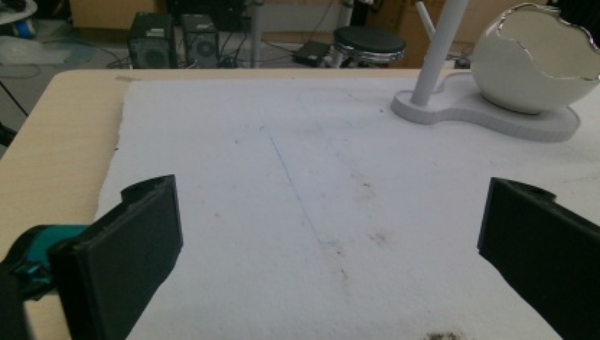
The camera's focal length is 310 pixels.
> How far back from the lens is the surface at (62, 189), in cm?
24.5 centimeters.
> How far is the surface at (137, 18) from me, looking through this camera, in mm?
1509 millimeters.
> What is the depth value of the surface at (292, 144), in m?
0.295 meters.
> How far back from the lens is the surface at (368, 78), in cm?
44.7 centimeters.
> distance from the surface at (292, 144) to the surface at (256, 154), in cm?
3.8 centimeters.
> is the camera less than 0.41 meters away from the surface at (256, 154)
Yes.
